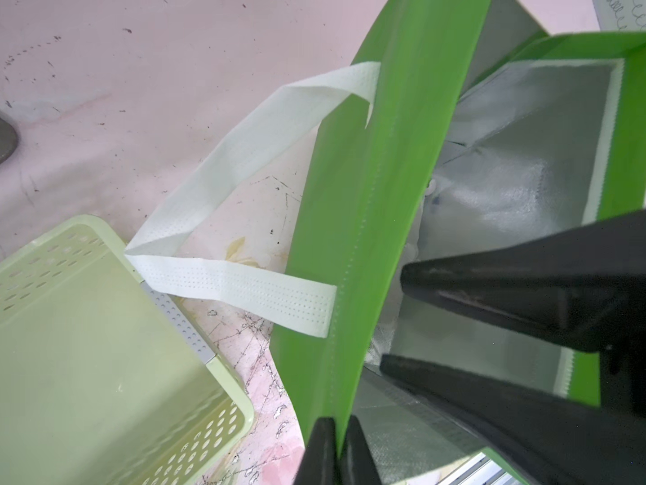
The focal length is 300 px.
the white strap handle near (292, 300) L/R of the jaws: Left.
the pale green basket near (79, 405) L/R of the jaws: Left.
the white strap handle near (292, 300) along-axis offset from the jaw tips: 5.0 cm.
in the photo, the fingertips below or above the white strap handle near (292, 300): Below.
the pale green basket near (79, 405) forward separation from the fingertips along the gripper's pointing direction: 14.4 cm.
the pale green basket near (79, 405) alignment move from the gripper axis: Left by 25.3 cm / down by 16.3 cm.
